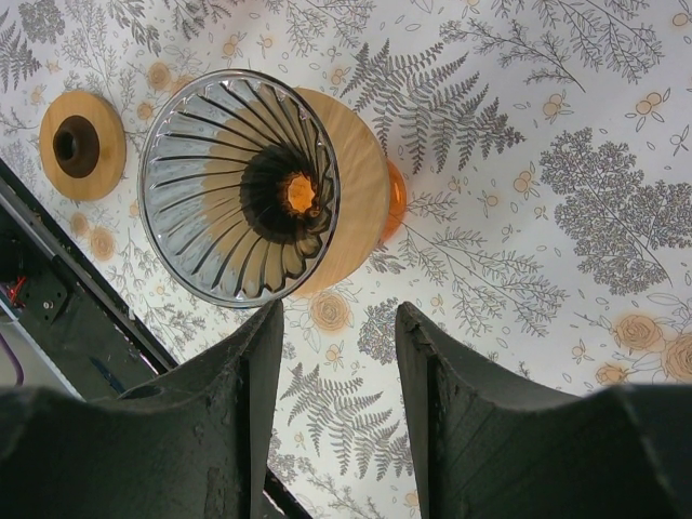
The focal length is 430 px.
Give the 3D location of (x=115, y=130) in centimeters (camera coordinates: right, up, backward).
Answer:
(-24.6, 14.0, -45.0)

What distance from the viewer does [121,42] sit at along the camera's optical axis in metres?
0.447

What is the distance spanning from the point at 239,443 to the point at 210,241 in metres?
0.169

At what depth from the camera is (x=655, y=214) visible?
1.001 ft

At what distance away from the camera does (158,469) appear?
54 millimetres

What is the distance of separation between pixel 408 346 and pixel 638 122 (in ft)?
0.969

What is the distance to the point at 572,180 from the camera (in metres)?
0.321

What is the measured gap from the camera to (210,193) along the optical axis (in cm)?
24.2

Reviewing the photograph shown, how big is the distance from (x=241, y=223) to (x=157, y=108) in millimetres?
269

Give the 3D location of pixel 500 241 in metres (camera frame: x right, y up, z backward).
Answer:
(0.127, 0.016, -0.344)

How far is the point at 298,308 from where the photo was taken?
41.4 centimetres

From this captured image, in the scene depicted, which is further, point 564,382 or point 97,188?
point 97,188

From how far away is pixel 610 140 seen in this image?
0.309m

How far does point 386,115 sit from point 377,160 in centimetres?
15.2

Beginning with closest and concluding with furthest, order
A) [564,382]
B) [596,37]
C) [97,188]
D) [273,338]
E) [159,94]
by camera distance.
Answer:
[273,338]
[596,37]
[564,382]
[159,94]
[97,188]

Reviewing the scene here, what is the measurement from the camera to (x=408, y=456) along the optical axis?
0.394 metres

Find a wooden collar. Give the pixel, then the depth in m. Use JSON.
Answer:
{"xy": [351, 195], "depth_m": 0.235}

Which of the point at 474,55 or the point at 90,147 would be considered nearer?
the point at 474,55
